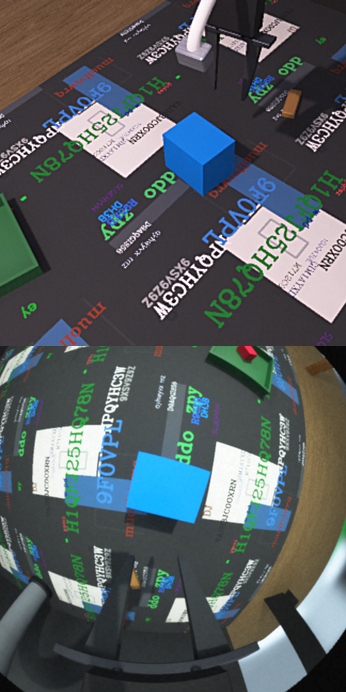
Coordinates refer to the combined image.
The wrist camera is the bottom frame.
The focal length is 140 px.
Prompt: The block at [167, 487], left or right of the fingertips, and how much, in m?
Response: 0.012 m right.

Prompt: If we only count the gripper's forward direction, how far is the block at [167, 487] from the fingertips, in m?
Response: 0.042 m.

